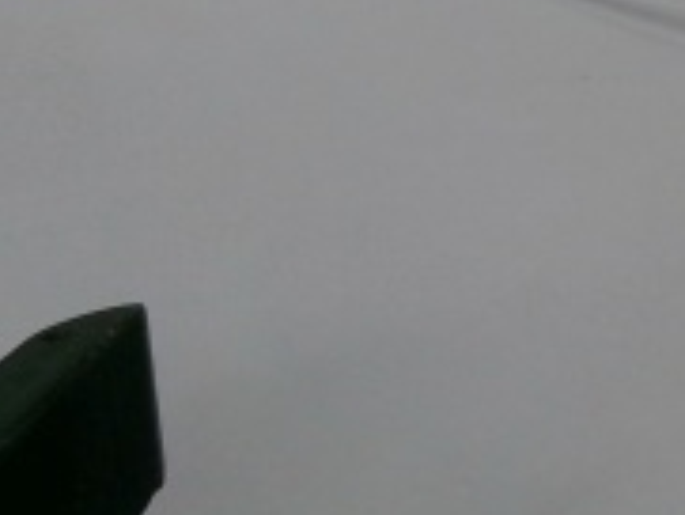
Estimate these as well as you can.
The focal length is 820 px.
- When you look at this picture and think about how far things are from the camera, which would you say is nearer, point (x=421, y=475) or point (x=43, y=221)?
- point (x=421, y=475)
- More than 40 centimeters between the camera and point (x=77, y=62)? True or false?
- false
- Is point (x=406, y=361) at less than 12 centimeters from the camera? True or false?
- false
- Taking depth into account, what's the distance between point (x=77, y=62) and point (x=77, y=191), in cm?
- about 8.4 centimeters
